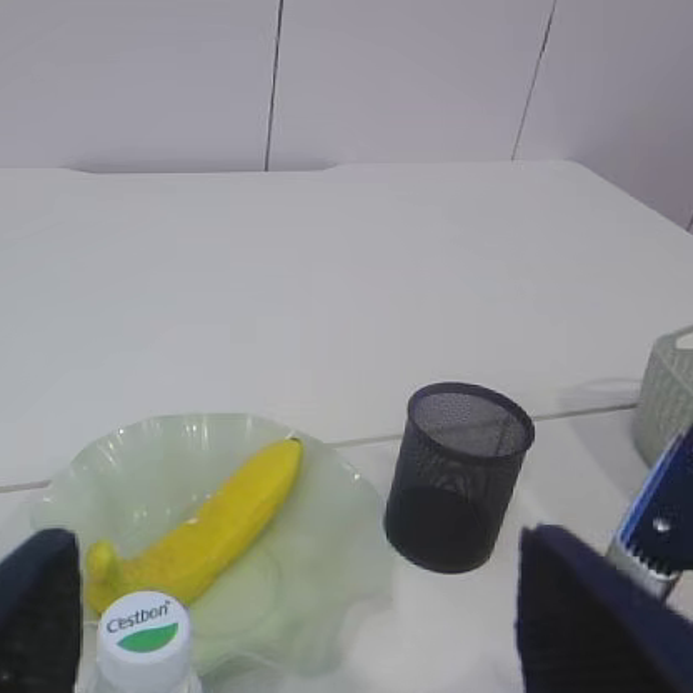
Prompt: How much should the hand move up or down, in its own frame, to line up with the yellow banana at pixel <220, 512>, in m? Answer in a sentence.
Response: For the arm to point straight at the yellow banana at pixel <220, 512>, its up/down shift in gripper coordinates is 0.202m down.

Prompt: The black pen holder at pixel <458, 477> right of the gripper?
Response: yep

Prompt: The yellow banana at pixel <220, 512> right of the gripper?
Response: nope

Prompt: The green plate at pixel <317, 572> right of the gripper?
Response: yep

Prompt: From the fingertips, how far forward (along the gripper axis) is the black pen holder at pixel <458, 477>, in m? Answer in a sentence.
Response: Along the gripper's pointing direction, the black pen holder at pixel <458, 477> lies ahead of the fingertips by 0.354m.

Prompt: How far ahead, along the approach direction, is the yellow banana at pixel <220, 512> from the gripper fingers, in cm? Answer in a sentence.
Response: The yellow banana at pixel <220, 512> lies ahead of the gripper tips, along the gripper axis, by 35.7cm.

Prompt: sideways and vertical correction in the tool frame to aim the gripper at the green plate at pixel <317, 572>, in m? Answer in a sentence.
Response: In the tool frame, pointing the fingers straight at the green plate at pixel <317, 572> calls for a shift of 0.017m to the right and 0.246m down.

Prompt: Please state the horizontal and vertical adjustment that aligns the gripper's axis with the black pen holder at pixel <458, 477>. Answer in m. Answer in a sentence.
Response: The in-plane displacement from the gripper axis to the black pen holder at pixel <458, 477> amounts to 0.105m to the right and 0.175m down.

